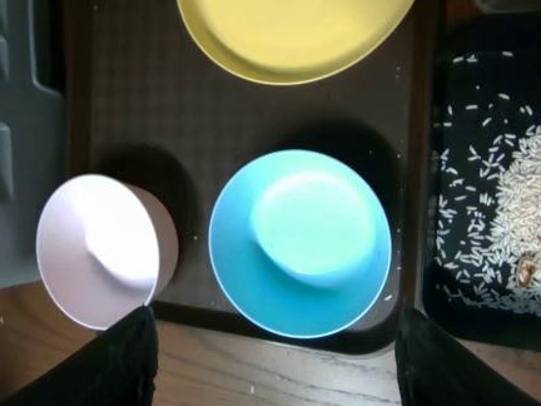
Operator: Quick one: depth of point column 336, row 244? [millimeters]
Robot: That's 291mm.
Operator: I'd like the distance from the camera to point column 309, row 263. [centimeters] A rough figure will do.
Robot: Its depth is about 30cm.
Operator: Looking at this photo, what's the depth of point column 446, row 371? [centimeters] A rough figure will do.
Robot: Depth: 7cm.
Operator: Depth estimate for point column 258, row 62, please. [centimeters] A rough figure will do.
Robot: Its depth is about 30cm.
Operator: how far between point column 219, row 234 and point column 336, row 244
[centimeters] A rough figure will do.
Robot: About 8cm.
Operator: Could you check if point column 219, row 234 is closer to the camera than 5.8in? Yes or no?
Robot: no
